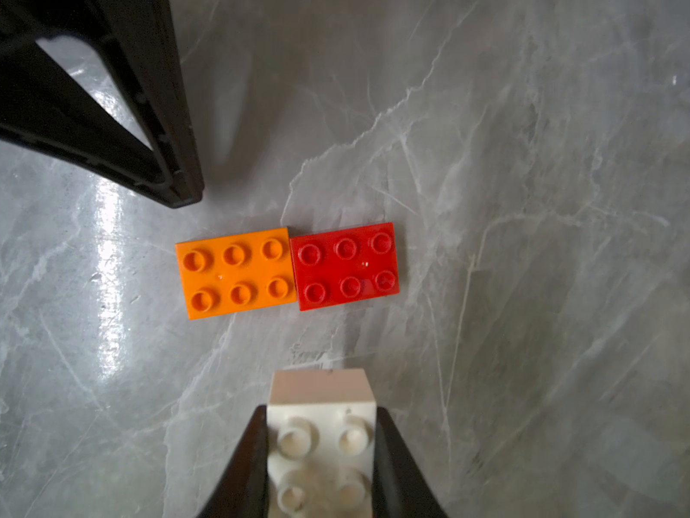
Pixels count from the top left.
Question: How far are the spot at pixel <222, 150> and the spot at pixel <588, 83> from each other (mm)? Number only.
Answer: 197

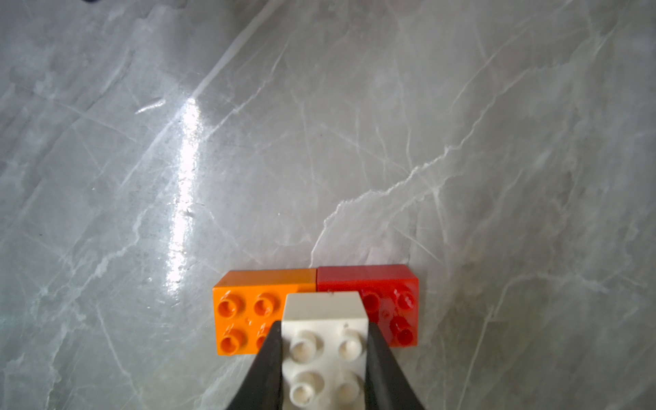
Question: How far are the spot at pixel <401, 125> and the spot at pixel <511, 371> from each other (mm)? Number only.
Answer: 149

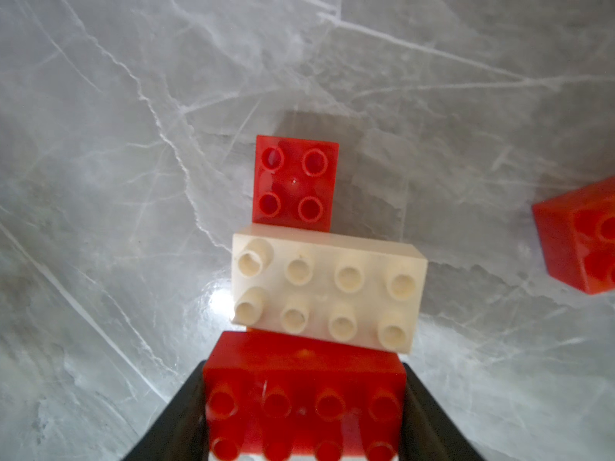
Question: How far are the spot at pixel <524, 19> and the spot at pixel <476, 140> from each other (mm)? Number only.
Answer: 43

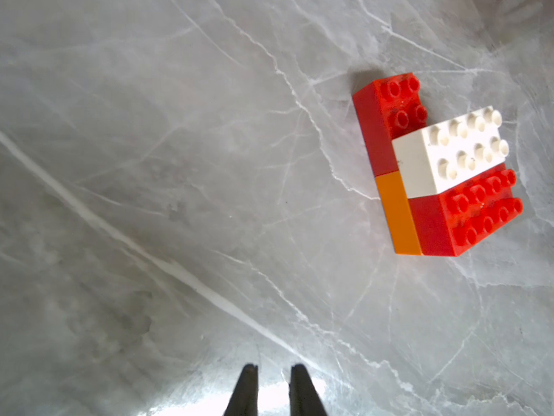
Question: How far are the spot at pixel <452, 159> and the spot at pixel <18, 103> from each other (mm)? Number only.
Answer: 196

